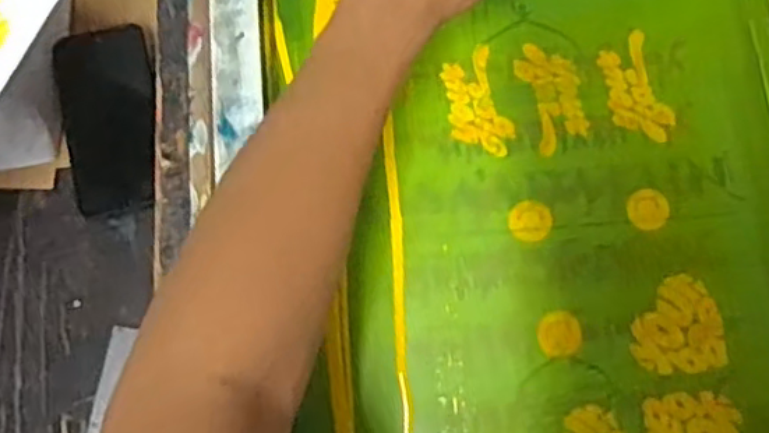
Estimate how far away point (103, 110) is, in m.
0.655
